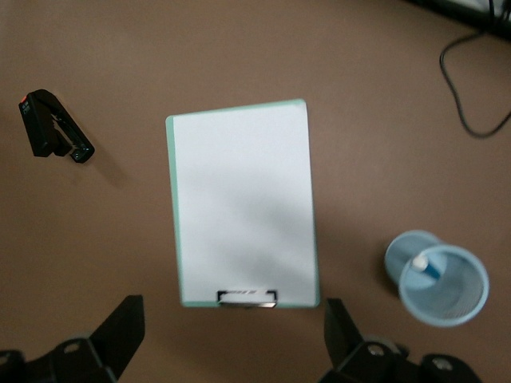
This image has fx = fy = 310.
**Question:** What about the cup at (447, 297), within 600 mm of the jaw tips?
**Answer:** Yep

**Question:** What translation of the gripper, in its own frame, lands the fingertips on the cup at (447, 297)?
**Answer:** Right 247 mm / down 93 mm / forward 202 mm

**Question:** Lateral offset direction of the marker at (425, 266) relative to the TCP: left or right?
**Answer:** Right

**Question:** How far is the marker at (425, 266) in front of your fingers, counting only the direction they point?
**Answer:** 152 mm

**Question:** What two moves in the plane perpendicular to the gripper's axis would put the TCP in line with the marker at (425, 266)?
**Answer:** Right 187 mm / down 35 mm

